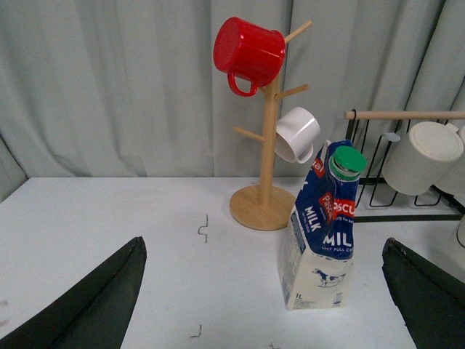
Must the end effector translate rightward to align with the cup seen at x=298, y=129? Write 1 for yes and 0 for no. 1
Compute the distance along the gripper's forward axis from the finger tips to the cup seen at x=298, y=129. 0.36m.
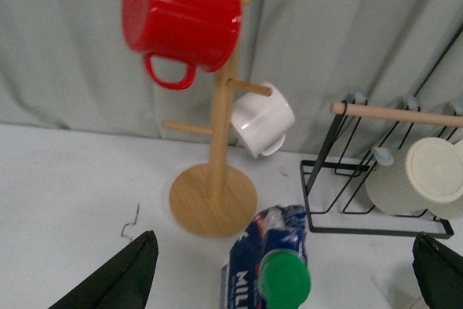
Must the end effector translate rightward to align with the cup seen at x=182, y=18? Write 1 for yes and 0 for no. 0
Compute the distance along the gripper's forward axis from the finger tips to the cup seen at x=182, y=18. 0.16m.
